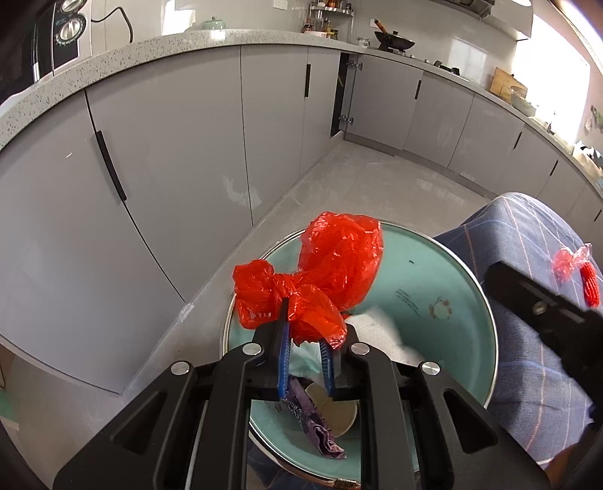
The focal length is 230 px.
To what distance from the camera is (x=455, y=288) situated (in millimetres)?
191

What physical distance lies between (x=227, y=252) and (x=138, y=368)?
52.6cm

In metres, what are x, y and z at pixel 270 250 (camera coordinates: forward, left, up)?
(0.190, 0.026, -0.002)

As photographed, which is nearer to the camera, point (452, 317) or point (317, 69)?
point (452, 317)

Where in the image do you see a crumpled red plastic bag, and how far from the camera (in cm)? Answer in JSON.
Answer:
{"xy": [324, 279], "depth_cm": 12.1}

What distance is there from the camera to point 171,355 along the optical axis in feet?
1.995

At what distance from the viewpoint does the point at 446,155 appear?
54.45 inches

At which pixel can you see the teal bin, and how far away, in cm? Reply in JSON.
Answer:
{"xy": [445, 279], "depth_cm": 20.2}

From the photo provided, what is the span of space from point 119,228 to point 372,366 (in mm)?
491

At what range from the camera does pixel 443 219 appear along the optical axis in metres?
1.207

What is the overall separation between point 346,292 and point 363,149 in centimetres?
176.2

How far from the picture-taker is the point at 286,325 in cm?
9.3

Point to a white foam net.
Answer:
(381, 332)

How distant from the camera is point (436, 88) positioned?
1.076m

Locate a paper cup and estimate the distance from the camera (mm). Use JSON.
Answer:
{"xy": [335, 411], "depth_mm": 205}

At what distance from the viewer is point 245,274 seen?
135 millimetres

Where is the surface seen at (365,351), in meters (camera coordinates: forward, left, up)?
(0.076, -0.023, -0.037)

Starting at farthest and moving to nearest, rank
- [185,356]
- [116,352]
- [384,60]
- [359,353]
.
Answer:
[384,60]
[185,356]
[116,352]
[359,353]

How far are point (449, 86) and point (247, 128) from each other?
139.6 cm

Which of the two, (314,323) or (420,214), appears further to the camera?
(420,214)

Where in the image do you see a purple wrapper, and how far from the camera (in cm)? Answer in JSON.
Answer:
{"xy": [320, 434], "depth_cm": 12.6}

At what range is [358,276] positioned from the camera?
0.395 feet
